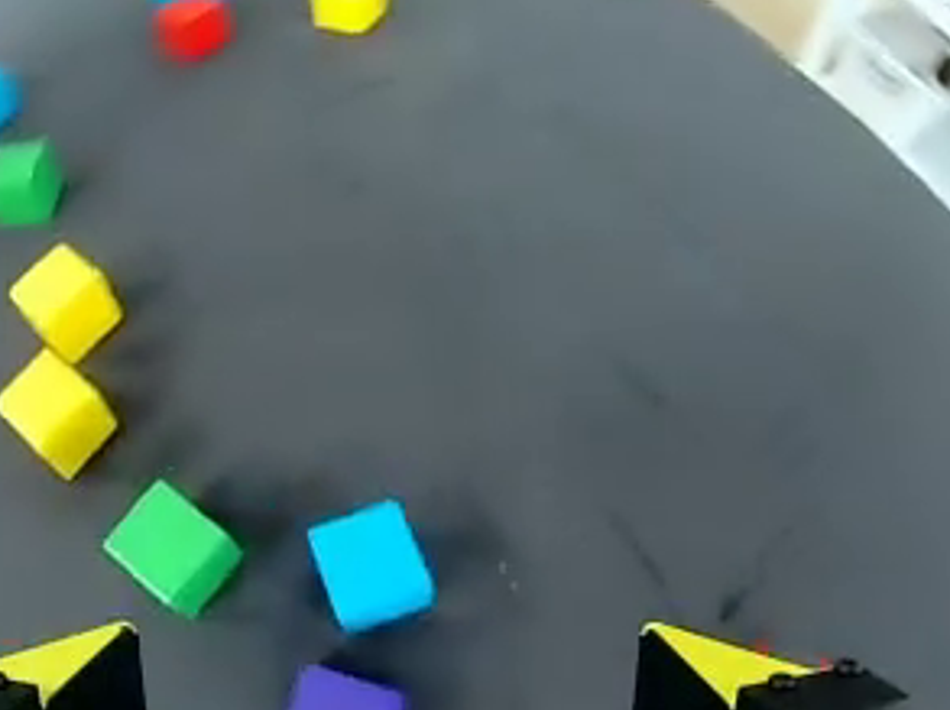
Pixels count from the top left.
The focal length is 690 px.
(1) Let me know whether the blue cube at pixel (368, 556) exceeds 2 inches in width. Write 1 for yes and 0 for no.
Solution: 0
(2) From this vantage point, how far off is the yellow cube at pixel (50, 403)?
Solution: Approx. 9 inches
